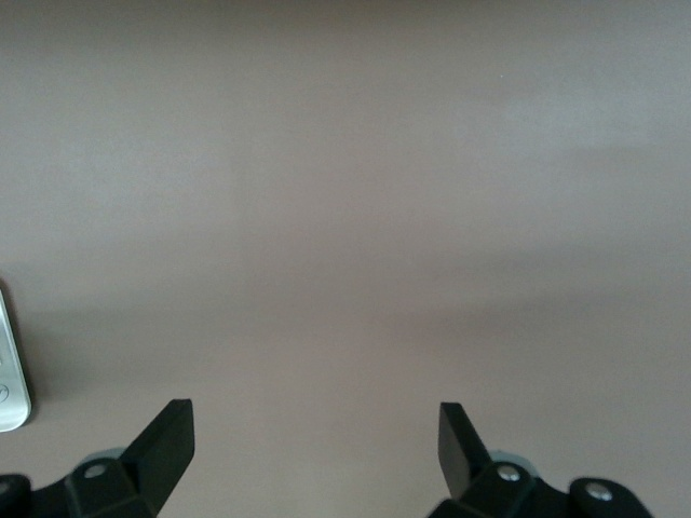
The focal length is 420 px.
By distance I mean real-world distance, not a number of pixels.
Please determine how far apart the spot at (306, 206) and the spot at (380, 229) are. Around 10.1 centimeters.
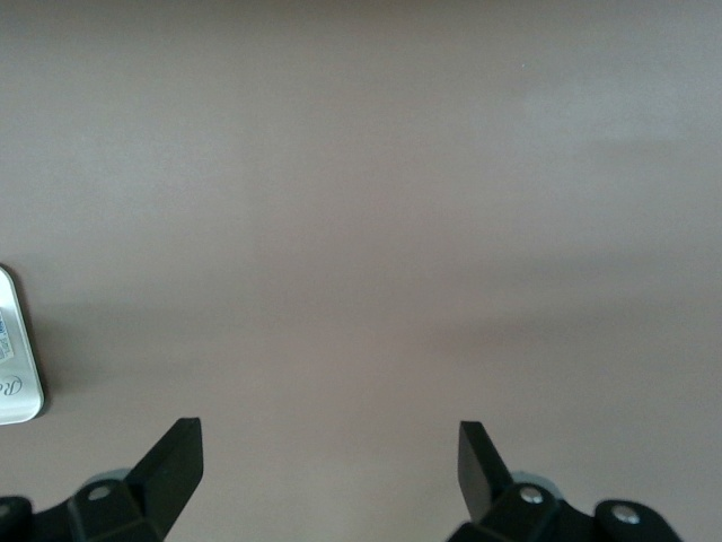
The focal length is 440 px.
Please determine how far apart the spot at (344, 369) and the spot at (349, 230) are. Around 18.7 centimeters.
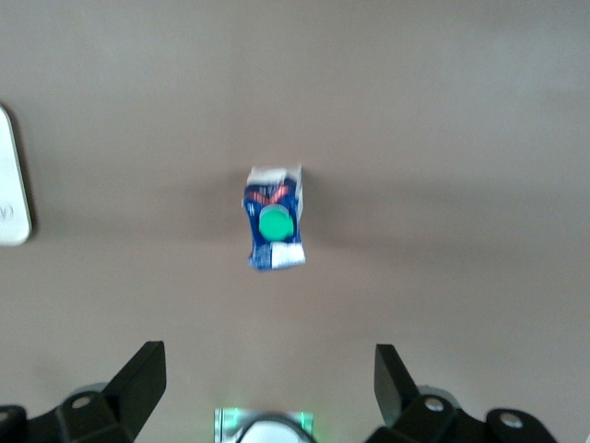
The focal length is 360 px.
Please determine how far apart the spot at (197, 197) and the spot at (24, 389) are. Around 51.7 centimeters.
